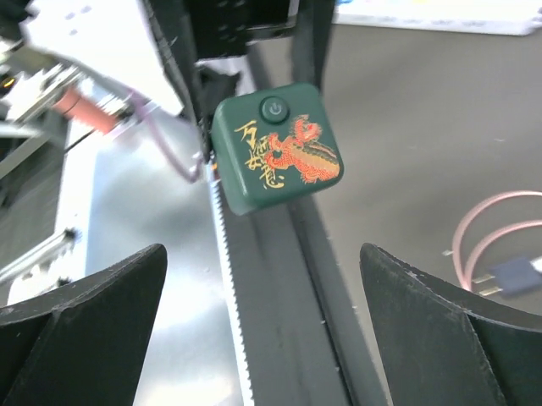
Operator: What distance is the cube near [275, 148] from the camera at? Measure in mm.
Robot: roughly 163 millimetres
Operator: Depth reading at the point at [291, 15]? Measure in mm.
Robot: roughly 217 millimetres
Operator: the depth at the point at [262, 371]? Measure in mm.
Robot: roughly 405 millimetres
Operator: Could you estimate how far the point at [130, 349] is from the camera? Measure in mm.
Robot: roughly 110 millimetres
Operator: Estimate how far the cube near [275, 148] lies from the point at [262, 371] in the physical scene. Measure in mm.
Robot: roughly 335 millimetres
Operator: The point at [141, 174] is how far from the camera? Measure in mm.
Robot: roughly 714 millimetres
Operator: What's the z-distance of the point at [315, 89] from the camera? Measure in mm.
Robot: roughly 172 millimetres
